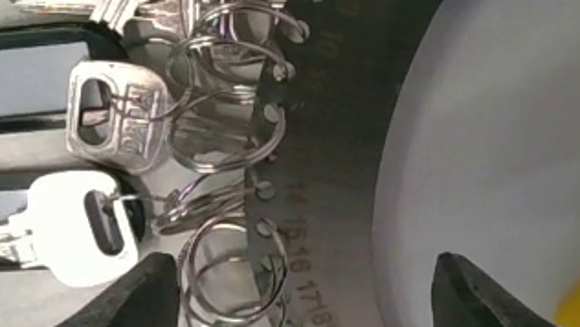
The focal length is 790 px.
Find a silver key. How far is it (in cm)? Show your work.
Location: (125, 142)
Edges: (113, 164), (123, 63)
Apparent size = √((123 − 113)² + (164 − 63)²) = 101 px
True size ≈ 2.2 cm
Distance = focal length × true size / apparent size = 790 × 2.2 / 101 = 17.2 cm
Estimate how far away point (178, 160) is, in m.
0.162
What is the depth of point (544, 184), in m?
0.162
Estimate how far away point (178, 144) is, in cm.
16.1
